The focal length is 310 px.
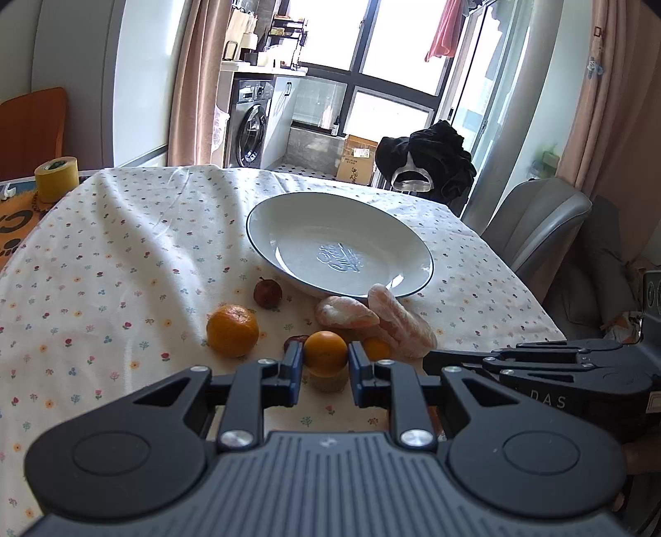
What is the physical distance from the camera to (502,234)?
1.189 m

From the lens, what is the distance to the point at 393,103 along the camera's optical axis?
8.096 feet

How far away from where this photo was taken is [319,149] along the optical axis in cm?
274.3

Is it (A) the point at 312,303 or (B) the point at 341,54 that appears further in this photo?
(B) the point at 341,54

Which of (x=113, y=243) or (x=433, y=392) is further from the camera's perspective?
(x=113, y=243)

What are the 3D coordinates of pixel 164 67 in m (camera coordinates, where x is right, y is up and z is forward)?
(-0.579, 0.742, 0.794)

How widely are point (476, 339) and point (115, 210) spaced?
45.8 centimetres

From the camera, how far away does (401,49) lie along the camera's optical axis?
6.887ft

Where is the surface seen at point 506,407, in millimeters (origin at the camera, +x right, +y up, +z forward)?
(46, -34, 63)

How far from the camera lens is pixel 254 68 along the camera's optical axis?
1.420 m

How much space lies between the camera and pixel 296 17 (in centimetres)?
206.7

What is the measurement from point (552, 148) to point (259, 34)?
8.233 feet

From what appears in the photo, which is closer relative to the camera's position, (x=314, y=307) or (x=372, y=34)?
(x=314, y=307)

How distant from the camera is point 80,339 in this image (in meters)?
0.184

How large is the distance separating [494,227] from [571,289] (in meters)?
0.479

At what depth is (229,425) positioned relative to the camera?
64 millimetres

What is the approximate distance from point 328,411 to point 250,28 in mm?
2826

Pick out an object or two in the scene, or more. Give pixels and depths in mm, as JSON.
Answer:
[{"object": "white plate", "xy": [289, 215], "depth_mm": 371}, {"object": "wrapped pomelo wedges", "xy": [403, 320], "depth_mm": 238}, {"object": "small orange", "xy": [325, 353], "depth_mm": 141}]
